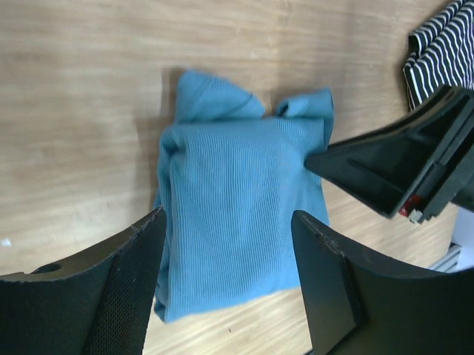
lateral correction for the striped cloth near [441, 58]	right
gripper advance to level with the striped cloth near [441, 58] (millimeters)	238
